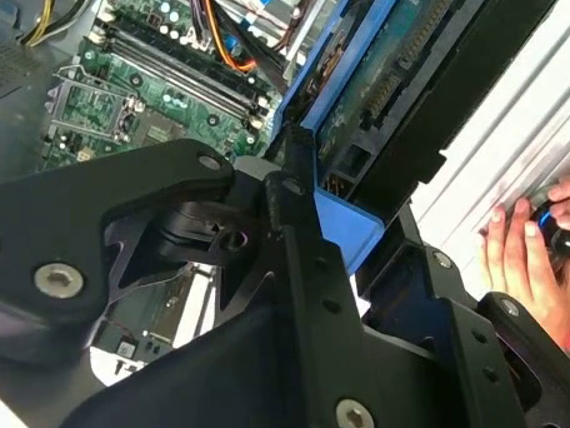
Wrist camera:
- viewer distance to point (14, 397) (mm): 64
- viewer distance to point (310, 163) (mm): 131
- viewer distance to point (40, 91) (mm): 411
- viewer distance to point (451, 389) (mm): 82
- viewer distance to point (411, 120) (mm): 117
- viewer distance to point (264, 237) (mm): 107
